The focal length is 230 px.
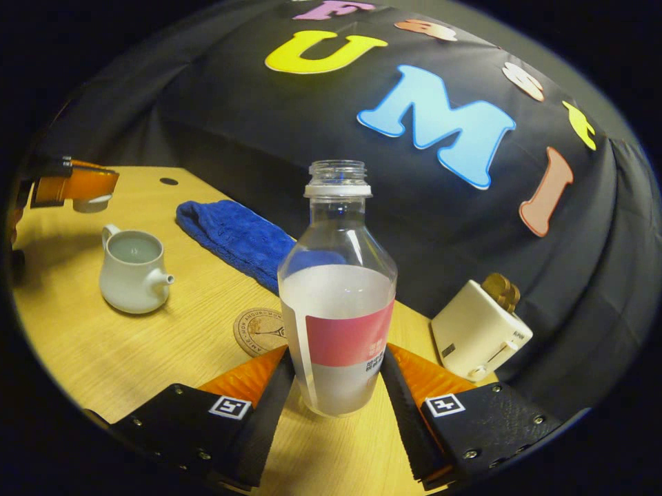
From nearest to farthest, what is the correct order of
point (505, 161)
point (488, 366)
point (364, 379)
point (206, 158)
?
point (364, 379), point (488, 366), point (505, 161), point (206, 158)

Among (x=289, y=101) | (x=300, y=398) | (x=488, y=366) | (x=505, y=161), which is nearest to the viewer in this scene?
(x=300, y=398)

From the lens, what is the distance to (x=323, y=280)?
8.1 centimetres

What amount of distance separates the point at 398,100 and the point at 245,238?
0.53 metres

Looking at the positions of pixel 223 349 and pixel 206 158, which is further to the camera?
pixel 206 158

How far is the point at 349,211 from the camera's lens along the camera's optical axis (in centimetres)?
8.6

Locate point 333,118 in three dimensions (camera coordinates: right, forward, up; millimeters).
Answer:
(5, 478, 381)

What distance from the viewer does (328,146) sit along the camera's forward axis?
1.645 ft

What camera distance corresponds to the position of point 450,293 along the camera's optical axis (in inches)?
19.93

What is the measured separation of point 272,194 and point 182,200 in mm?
246

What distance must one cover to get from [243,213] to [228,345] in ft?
1.18

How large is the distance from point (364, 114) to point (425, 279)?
0.50m

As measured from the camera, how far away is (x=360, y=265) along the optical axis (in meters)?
0.08

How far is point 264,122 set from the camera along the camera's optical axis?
0.51 metres

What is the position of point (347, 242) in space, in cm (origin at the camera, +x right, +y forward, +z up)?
(0.7, 8.6, 0.2)

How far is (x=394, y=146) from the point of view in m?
0.47

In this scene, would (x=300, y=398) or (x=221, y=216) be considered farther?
(x=221, y=216)

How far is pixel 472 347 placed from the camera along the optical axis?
278 mm

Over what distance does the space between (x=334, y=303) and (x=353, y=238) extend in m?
0.03

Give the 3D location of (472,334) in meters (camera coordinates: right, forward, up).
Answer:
(0.242, 0.293, -0.166)

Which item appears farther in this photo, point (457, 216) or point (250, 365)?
point (457, 216)

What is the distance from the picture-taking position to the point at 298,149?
522 mm
